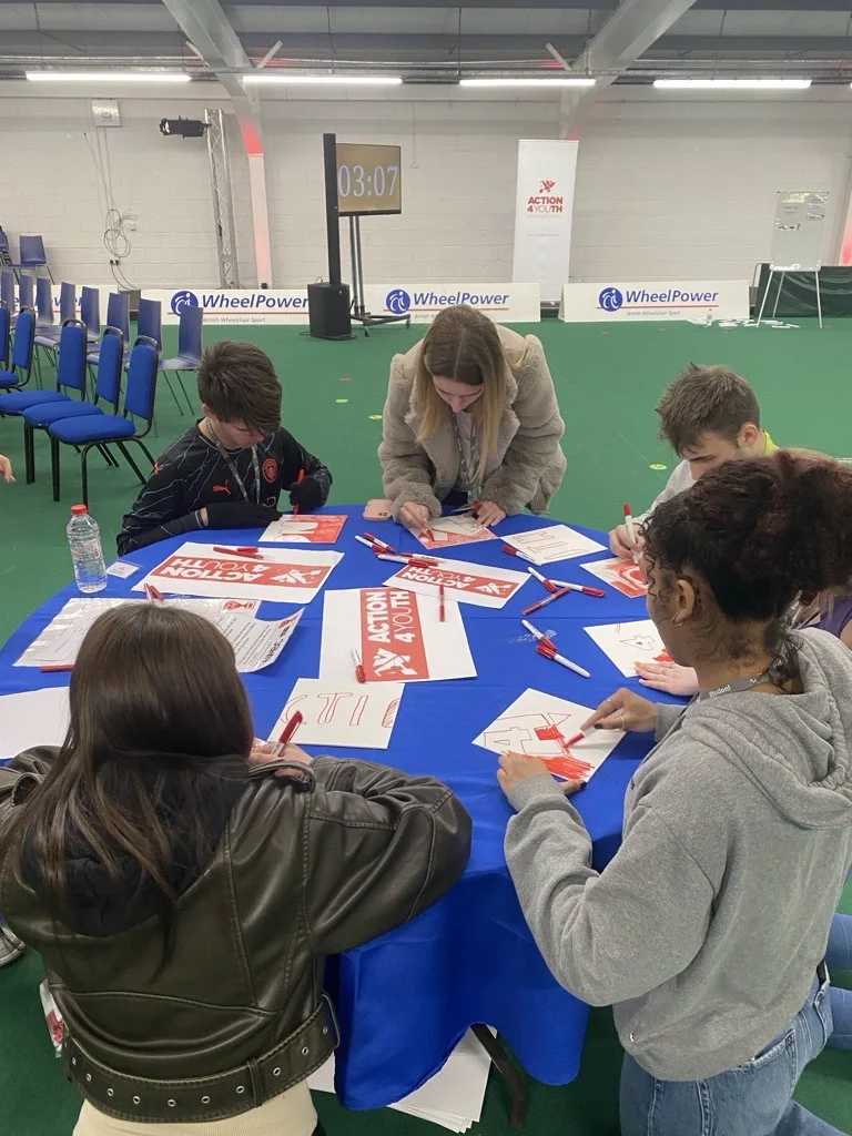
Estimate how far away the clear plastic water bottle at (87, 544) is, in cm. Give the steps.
Endpoints: (77, 504), (94, 594)
True size: about 21.4 cm
Size in the image = sqrt((94 - 77)^2 + (594 - 504)^2) = 92 px
Focal length: about 740 px
Depth = focal length * true size / size in the image = 740 * 21.4 / 92 = 172.1 cm
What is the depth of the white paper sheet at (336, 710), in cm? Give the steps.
Endpoints: (282, 711), (397, 716)
True size: about 20.1 cm
Size in the image = sqrt((397 - 282)^2 + (716 - 711)^2) = 115 px
Depth = focal length * true size / size in the image = 740 * 20.1 / 115 = 129.3 cm
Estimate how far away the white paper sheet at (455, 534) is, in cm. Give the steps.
Endpoints: (416, 539), (488, 528)
True size: about 20.6 cm
Size in the image = sqrt((488 - 416)^2 + (539 - 528)^2) = 73 px
Depth = focal length * true size / size in the image = 740 * 20.6 / 73 = 208.8 cm
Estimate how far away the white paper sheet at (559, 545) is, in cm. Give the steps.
Endpoints: (501, 538), (605, 548)
True size: about 28.4 cm
Size in the image = sqrt((605 - 501)^2 + (548 - 538)^2) = 104 px
Depth = focal length * true size / size in the image = 740 * 28.4 / 104 = 202.1 cm
